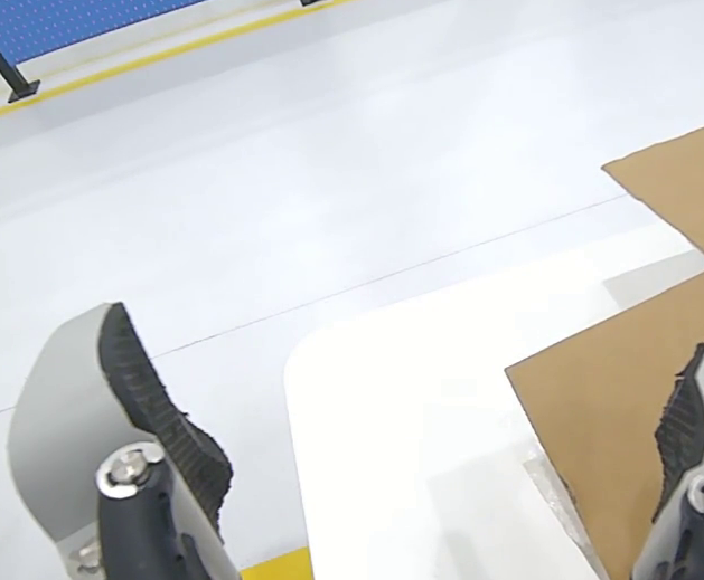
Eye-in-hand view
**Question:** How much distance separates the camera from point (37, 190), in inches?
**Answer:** 81.0in

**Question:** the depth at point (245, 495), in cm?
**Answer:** 109.7cm

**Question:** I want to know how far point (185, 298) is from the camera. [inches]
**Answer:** 59.4in

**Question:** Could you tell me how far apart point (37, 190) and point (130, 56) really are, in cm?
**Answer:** 94.9cm

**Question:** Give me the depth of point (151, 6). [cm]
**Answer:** 255.2cm

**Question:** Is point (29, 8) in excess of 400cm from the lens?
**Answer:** nope

